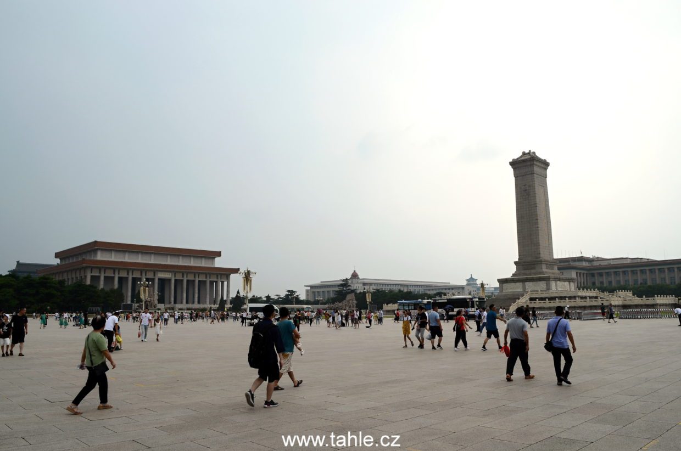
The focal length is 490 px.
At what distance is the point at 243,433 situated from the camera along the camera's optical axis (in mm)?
6457

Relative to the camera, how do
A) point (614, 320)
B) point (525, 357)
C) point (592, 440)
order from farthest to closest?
point (614, 320)
point (525, 357)
point (592, 440)

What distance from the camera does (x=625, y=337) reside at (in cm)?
2189

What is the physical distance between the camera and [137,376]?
39.6 feet

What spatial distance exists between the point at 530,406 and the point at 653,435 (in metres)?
2.05

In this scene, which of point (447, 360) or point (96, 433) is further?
point (447, 360)

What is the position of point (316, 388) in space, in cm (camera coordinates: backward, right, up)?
(-1002, -50, -331)

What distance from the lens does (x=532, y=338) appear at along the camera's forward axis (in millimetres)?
23000

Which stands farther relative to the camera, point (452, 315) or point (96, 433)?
point (452, 315)

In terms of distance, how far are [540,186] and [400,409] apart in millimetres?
65185

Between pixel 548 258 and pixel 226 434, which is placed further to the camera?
pixel 548 258

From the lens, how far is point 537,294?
60.2m

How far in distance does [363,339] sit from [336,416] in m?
18.5

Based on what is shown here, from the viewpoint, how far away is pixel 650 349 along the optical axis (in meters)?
16.4

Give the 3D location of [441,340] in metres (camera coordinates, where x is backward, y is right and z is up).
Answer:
(-20.61, 4.22, -4.82)

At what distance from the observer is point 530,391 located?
363 inches

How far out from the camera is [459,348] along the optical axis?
18984 millimetres

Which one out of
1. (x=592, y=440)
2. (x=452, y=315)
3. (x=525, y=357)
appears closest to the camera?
(x=592, y=440)

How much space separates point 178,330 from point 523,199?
1888 inches

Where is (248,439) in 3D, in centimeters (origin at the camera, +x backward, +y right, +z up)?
(-611, -114, -266)

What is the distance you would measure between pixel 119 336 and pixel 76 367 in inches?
210

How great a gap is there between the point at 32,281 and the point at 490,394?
82.7 metres

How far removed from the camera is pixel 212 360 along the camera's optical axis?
611 inches
